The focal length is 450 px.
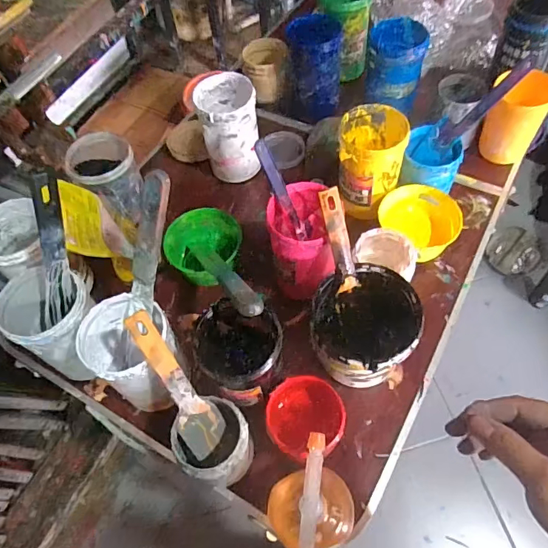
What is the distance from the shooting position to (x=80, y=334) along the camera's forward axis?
1.602 feet

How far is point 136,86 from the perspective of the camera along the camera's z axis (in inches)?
69.35

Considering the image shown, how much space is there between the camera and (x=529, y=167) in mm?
1561

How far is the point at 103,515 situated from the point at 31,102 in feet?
3.29

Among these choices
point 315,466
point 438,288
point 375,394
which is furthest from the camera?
point 438,288

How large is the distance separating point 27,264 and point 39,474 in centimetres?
77.8

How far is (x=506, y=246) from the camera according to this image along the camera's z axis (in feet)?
4.74

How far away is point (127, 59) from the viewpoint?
1.84 meters

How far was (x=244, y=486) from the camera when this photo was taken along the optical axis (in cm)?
53.7

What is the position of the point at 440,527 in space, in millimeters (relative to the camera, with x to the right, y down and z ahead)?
(405, 616, 1086)

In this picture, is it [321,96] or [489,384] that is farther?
[489,384]

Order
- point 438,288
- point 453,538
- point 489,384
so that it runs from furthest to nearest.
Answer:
point 489,384 > point 453,538 > point 438,288

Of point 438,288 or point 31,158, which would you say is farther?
point 31,158

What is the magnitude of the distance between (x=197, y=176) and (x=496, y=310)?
1064 mm

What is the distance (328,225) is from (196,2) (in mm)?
1439

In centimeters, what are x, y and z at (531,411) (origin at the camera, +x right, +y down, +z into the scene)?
(16.6, 8.8, 28.9)

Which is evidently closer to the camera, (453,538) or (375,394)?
(375,394)

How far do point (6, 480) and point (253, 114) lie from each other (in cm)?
98.3

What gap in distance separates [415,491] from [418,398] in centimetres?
69.4

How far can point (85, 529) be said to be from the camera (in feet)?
3.75

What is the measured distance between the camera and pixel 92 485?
3.840ft

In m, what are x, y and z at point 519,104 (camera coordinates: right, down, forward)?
(0.371, -0.257, 0.677)

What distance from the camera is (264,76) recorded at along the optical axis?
823 millimetres
